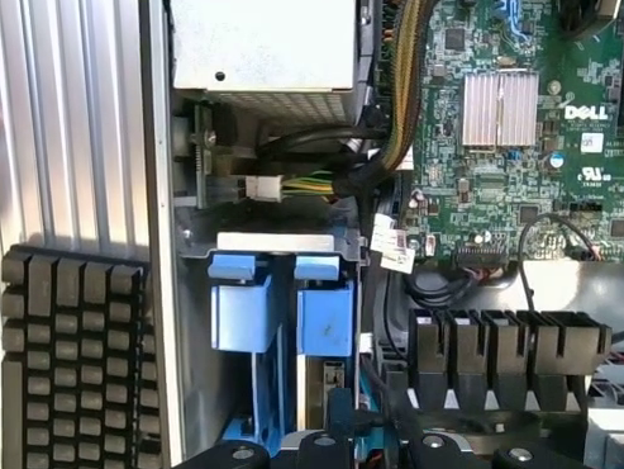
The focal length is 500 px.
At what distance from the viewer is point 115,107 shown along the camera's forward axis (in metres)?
0.352

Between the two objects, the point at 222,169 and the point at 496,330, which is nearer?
the point at 222,169

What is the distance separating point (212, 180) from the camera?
0.671 feet

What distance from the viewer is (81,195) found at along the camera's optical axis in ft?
1.186

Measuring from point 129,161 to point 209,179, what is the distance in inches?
6.94

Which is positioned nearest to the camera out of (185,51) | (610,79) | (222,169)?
(185,51)

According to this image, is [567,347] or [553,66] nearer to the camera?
[567,347]

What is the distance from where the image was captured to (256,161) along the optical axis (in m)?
0.256

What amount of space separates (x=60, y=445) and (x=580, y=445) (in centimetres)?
33.6

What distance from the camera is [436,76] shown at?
308mm

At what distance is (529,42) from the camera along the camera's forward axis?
30.0 cm

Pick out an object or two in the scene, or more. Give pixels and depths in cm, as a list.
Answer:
- green motherboard (560, 132): 30.6 cm
- silver heatsink (499, 107): 29.7 cm

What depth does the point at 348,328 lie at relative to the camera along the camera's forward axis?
0.191 metres

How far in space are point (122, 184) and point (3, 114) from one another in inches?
3.80

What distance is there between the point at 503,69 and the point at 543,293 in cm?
15.0

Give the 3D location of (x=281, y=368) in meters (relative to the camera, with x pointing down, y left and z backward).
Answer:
(0.064, 0.014, -0.236)

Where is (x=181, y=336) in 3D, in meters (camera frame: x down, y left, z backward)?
(0.040, 0.051, -0.195)

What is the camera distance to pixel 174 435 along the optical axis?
18.9 centimetres
